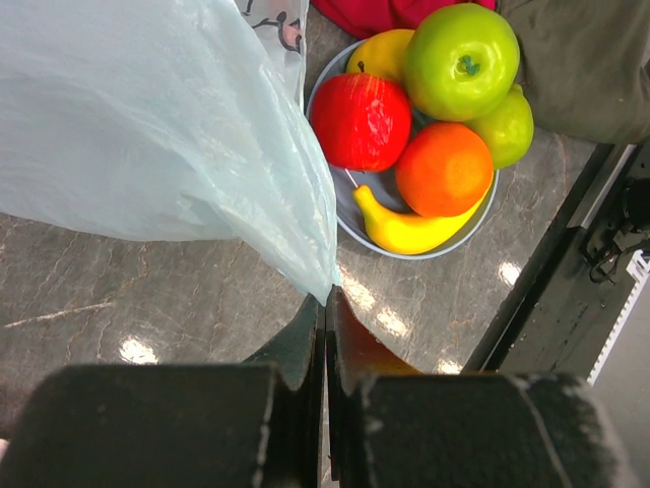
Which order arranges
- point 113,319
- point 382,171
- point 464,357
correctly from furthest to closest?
point 464,357 > point 382,171 > point 113,319

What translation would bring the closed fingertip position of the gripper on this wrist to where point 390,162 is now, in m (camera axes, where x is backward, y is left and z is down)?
(-0.157, -0.047, -0.083)

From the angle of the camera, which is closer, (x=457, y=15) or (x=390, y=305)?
(x=457, y=15)

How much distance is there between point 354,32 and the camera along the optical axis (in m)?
0.361

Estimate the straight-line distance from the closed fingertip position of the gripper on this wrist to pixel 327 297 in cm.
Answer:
1.4

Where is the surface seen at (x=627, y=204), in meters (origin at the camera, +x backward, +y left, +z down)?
(-0.470, -0.353, -0.048)

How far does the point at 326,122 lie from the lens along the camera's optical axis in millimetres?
294

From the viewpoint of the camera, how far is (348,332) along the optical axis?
0.100 metres

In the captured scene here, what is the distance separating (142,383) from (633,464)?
632mm

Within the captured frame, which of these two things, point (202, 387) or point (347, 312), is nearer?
point (202, 387)

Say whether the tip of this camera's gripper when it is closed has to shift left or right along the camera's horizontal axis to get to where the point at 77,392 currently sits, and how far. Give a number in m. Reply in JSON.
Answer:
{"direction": "left", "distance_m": 0.019}

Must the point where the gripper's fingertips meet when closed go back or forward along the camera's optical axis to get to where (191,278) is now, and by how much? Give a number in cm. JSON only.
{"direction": "forward", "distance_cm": 16.1}

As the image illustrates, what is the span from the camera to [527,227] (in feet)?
1.431

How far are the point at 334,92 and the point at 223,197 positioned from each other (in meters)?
0.174

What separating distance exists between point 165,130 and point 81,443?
14.5cm

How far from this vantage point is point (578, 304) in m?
0.455

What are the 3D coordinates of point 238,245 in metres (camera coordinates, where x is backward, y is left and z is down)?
(-0.324, 0.075, 0.000)

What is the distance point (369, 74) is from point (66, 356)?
294 millimetres

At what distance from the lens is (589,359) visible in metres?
0.456

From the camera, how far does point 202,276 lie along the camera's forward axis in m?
0.313

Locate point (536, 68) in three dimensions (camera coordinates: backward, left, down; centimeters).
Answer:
(-41.3, -21.5, -18.5)

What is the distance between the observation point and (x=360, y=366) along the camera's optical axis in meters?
0.080

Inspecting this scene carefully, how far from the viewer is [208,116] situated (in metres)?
0.155

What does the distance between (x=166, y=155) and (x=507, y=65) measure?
0.226 m

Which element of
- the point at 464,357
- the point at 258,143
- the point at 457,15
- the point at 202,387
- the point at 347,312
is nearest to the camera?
the point at 202,387

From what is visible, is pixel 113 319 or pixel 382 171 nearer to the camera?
pixel 113 319

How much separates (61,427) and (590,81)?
543mm
